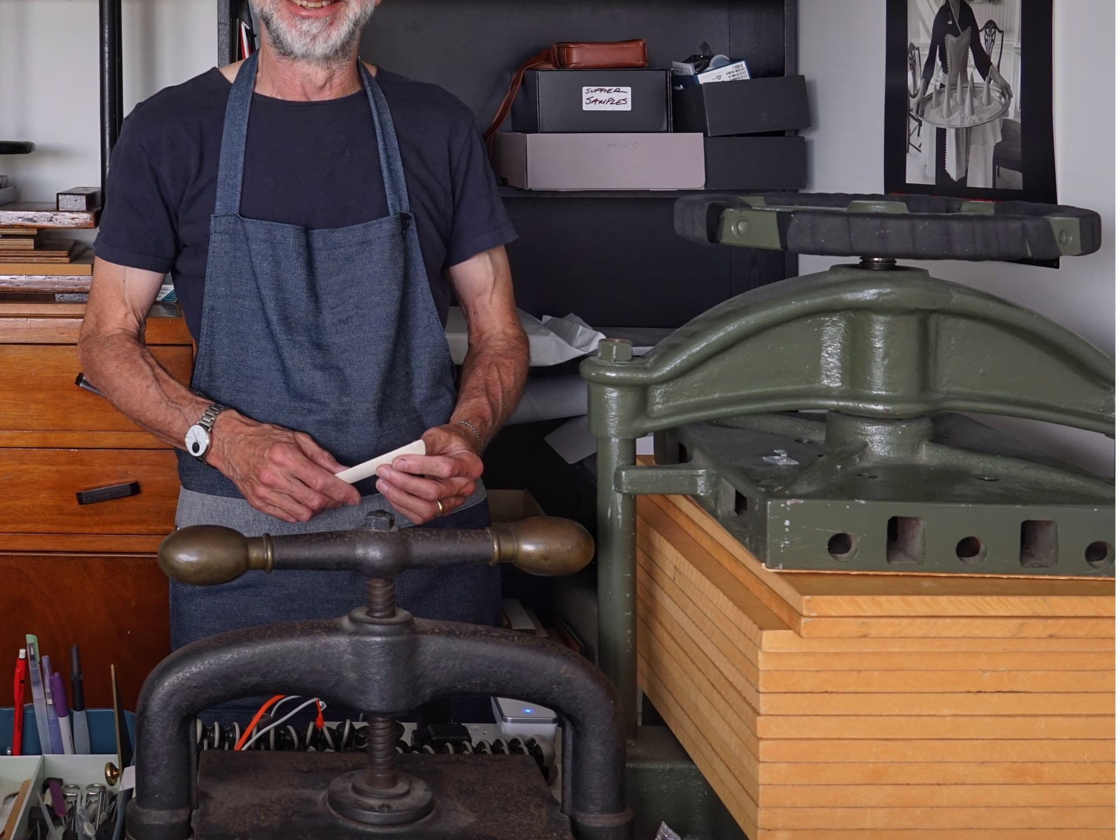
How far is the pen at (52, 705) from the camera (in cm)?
191.4
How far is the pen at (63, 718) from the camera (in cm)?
192.1
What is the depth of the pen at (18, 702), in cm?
191.7
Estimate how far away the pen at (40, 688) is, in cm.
190.7
